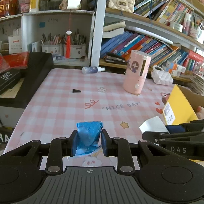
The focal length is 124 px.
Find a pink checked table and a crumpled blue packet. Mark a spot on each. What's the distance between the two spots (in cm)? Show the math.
Pink checked table: pixel (73, 107), depth: about 37.9 cm
Crumpled blue packet: pixel (88, 135), depth: about 13.9 cm
Difference in the image plane: about 5.6 cm
Depth difference = 37.9 - 13.9 = 24.0 cm
Total distance = sqrt(difference in the image plane^2 + depth difference^2) = sqrt(5.6^2 + 24.0^2) = 24.6 cm
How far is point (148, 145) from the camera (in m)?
0.084
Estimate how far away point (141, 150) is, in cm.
8.3
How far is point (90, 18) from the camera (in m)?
0.691
